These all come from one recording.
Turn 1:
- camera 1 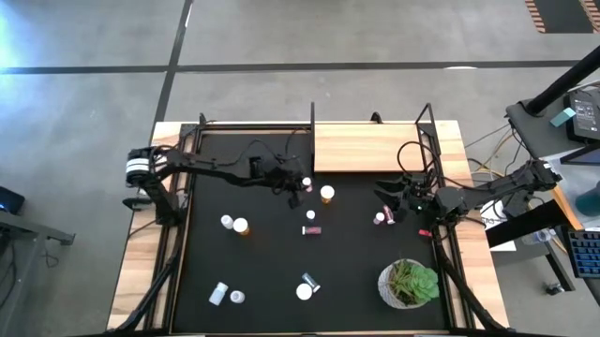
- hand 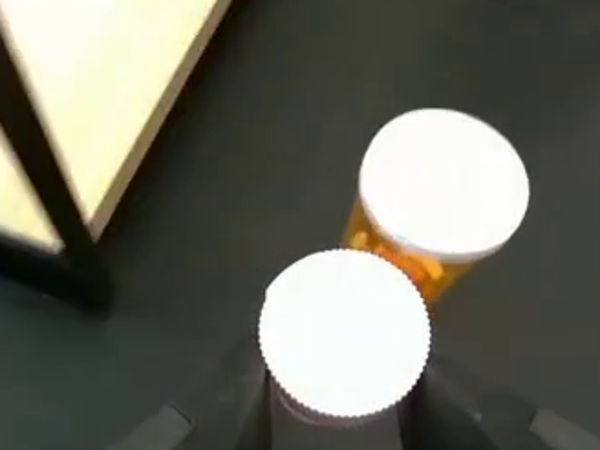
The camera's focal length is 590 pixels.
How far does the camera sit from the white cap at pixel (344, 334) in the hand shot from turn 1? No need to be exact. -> 9 cm
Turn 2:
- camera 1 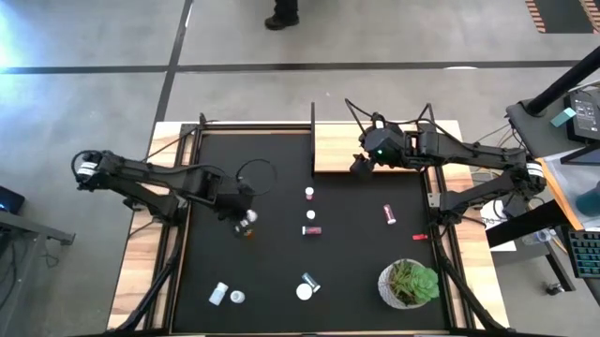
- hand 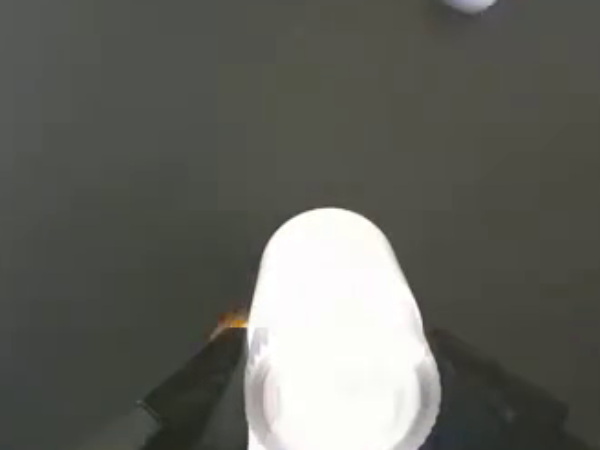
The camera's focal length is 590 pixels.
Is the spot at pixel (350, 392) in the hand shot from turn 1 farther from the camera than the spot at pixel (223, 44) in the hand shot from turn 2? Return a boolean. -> false
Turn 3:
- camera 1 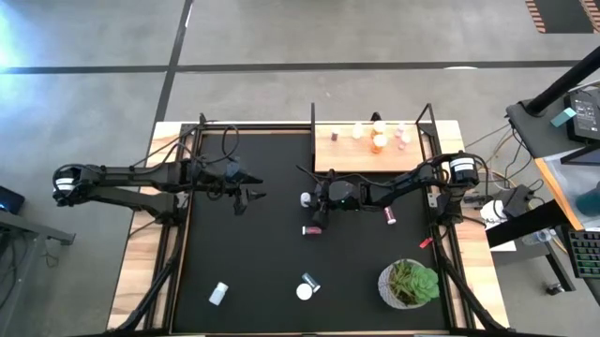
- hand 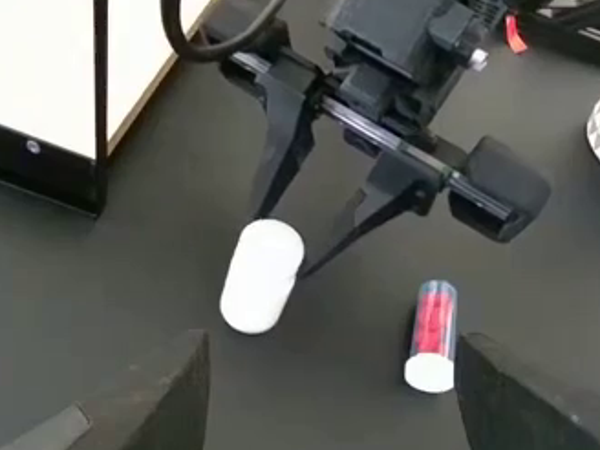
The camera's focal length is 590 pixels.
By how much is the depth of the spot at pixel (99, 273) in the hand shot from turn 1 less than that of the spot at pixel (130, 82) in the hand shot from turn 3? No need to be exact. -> 18 cm
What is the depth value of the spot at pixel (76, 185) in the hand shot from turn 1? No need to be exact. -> 17 cm
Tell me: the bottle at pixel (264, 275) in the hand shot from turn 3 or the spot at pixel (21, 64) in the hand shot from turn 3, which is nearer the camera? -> the bottle at pixel (264, 275) in the hand shot from turn 3
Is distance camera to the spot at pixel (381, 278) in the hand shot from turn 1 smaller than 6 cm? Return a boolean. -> false
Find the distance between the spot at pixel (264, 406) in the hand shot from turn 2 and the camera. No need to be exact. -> 9 cm
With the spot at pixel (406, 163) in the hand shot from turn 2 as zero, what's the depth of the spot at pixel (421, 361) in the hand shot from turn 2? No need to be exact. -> -19 cm
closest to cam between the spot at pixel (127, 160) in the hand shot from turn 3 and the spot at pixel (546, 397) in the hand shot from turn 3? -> the spot at pixel (546, 397) in the hand shot from turn 3
